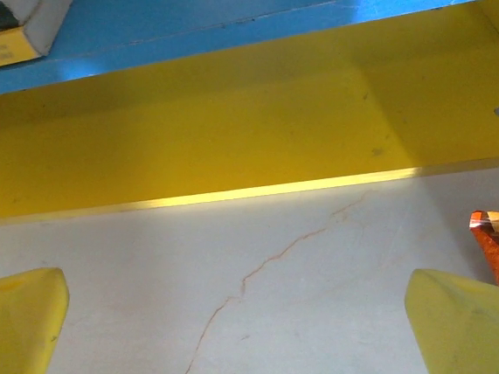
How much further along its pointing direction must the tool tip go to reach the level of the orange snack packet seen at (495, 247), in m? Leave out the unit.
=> 0.07
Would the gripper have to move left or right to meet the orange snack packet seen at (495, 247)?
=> right
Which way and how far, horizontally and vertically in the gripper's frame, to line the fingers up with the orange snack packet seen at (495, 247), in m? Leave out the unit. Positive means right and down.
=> [0.13, 0.04]
